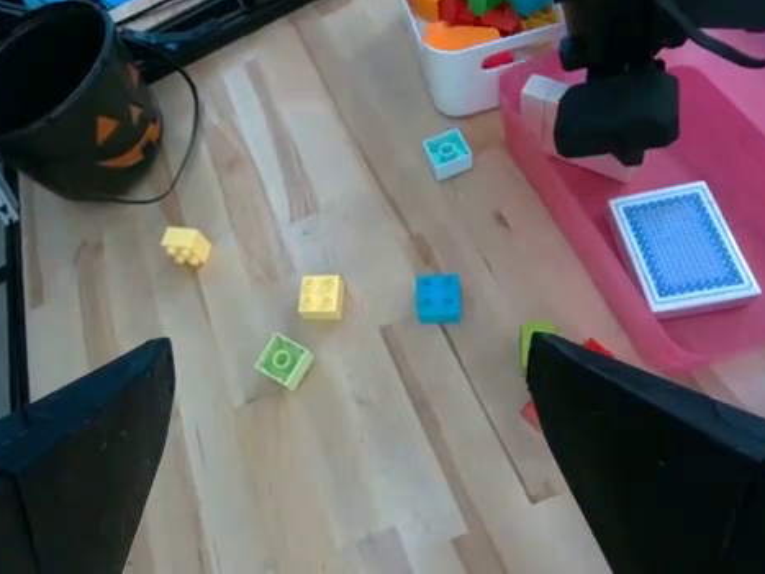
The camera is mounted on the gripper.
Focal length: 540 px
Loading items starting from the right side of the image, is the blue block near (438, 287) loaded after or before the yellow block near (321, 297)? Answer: before
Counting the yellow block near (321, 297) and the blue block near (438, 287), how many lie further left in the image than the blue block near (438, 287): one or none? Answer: one
